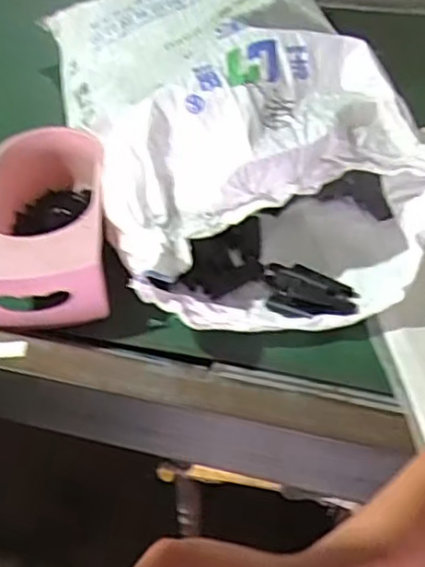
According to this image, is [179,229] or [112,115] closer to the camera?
[179,229]

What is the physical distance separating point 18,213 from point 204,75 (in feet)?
1.10

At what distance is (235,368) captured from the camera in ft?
2.31

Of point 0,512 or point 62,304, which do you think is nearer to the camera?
point 62,304

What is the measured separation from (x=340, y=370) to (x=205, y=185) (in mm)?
250

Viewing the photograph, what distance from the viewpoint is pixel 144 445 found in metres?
0.73

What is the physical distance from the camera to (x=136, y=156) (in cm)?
73.2

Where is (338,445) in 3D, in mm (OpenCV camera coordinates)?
(118, 152, 628)

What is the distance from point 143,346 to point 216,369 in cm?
8.8

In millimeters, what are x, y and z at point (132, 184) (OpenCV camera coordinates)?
(-89, -110, 728)

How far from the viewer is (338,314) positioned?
724 mm

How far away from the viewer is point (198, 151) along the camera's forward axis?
745 millimetres

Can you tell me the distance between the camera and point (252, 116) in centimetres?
74.2

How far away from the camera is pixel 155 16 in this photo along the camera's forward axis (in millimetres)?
1182

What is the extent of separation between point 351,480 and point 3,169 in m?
0.60

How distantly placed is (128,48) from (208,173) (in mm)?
478

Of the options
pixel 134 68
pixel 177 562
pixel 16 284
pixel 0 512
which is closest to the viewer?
pixel 177 562

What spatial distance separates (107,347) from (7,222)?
0.28 m

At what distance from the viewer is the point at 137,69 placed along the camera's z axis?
104.9 centimetres

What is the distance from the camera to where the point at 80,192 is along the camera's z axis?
973mm

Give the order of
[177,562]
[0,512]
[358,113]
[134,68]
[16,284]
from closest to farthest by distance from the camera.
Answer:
1. [177,562]
2. [16,284]
3. [358,113]
4. [134,68]
5. [0,512]

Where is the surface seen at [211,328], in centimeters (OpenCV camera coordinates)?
(-0.2, 4.8, 71.8)

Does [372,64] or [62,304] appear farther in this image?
[372,64]
